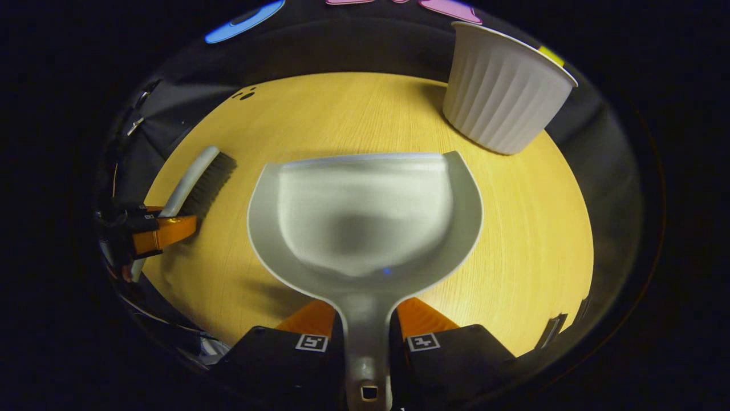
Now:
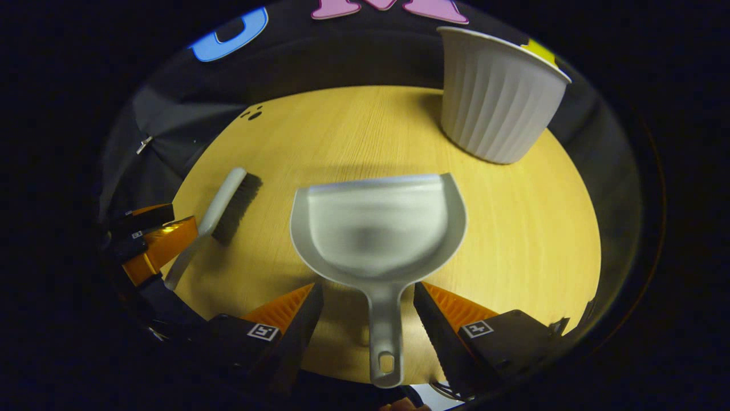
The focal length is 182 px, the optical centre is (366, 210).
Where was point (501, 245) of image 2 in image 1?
[506, 240]
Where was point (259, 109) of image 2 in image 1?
[252, 90]
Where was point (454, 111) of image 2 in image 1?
[460, 98]
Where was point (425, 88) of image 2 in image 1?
[427, 79]
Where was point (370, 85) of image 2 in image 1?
[370, 73]
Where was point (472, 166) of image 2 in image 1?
[474, 153]
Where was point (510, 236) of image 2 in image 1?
[514, 231]
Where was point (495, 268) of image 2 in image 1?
[500, 265]
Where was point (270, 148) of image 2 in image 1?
[258, 127]
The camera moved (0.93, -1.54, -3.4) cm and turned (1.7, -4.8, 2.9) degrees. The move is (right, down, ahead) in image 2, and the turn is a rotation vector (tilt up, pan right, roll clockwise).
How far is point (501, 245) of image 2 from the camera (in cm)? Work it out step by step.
Match in image 1: (506, 240)
Lens distortion: too large to triangulate
Depth by eye ~ 19.8 cm
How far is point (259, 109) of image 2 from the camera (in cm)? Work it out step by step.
Match in image 1: (252, 90)
Lens distortion: too large to triangulate
Depth by eye ~ 49.9 cm
